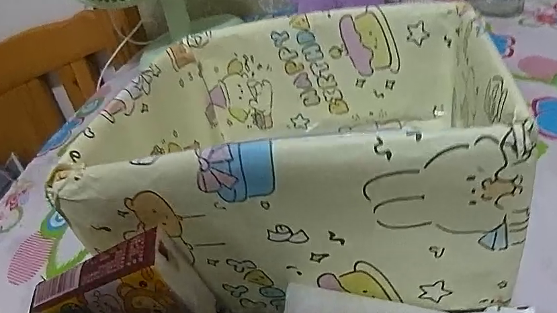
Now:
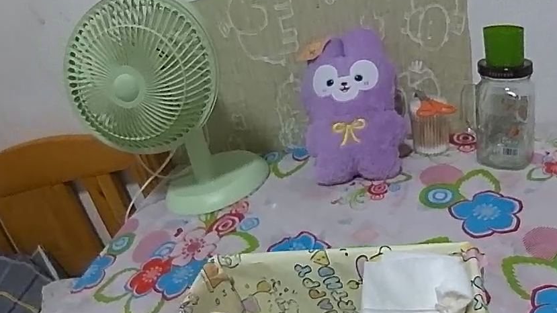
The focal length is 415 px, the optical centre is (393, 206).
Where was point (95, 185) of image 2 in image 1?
[70, 75]
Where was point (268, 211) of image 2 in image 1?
hidden
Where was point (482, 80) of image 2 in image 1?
out of view
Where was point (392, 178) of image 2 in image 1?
hidden
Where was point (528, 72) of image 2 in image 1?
out of view
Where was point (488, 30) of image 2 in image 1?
out of view
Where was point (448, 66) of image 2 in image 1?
out of view
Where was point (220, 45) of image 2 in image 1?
out of view
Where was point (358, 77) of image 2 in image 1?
out of view
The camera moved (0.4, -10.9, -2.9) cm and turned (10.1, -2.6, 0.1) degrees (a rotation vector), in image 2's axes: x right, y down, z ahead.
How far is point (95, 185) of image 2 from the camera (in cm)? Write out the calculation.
Same point in image 1: (70, 75)
Lens distortion: too large to triangulate
Estimated depth ≈ 72.1 cm
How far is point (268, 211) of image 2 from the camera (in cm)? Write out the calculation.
Same point in image 1: hidden, so can't triangulate
Estimated depth ≈ 53.7 cm
